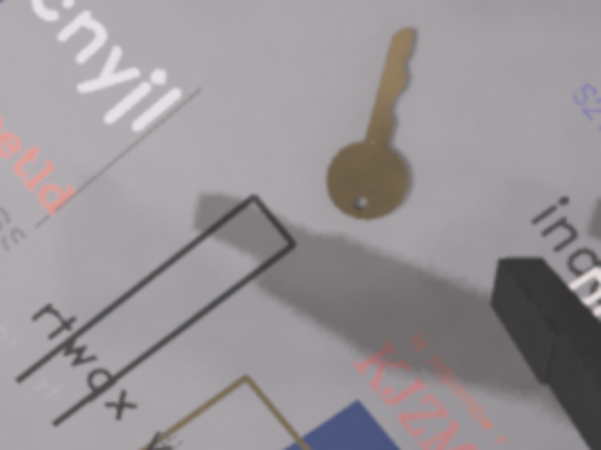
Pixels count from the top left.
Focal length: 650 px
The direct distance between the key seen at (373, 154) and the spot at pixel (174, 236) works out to 6.2 cm.
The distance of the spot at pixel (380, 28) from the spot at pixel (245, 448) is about 13.1 cm.
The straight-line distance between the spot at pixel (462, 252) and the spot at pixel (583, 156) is 4.1 cm.
